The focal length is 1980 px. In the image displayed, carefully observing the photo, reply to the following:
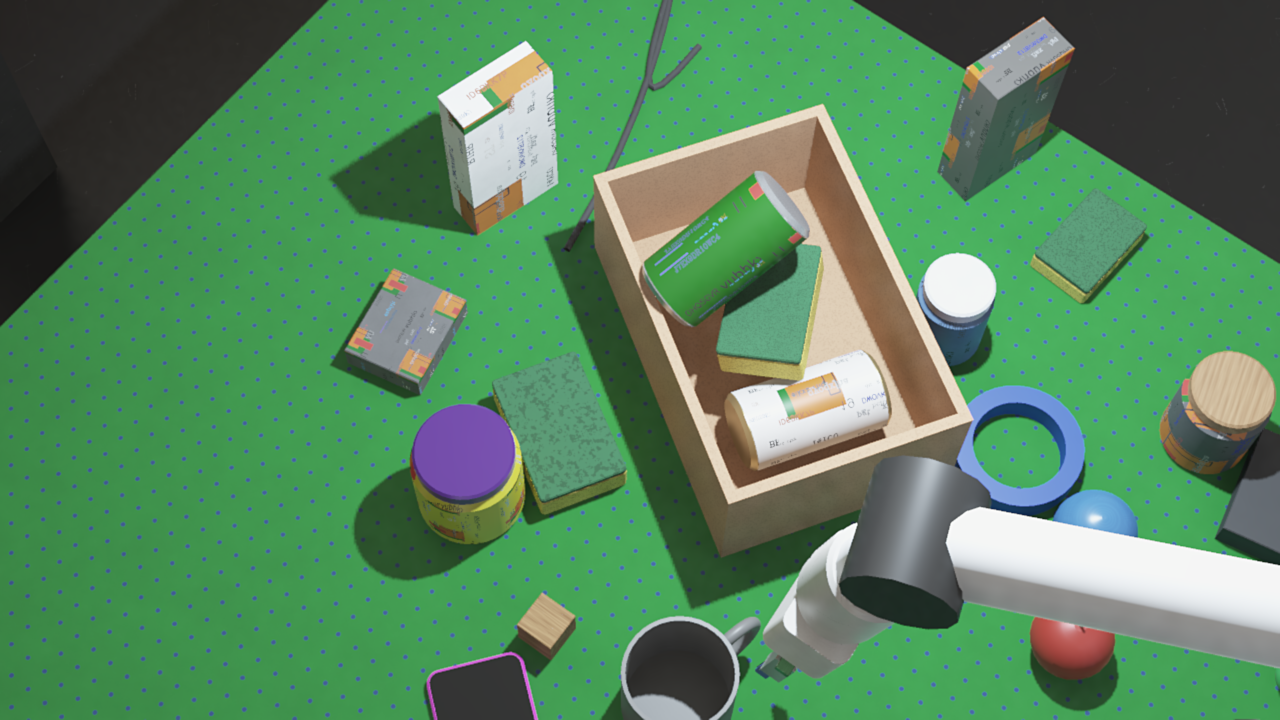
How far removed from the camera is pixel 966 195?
1.720 m

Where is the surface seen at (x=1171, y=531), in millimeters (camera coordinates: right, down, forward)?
(429, 138, 1602)

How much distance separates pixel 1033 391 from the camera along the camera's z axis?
1.627m

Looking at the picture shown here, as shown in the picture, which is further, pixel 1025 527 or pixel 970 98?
pixel 970 98

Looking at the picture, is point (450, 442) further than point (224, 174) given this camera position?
No

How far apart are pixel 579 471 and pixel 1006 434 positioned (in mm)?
356

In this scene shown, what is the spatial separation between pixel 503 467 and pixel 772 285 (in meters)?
0.262

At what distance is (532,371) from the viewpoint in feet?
5.316

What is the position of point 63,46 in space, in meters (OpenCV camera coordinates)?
(-0.826, -0.449, 2.842)

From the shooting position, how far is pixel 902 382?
163.1cm

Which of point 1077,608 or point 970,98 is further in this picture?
point 970,98

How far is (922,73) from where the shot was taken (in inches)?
70.29

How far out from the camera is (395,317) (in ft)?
5.403

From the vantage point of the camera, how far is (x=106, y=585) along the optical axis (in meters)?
1.573

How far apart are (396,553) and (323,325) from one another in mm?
215

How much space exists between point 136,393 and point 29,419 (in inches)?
3.48

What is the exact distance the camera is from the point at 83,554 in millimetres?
1583

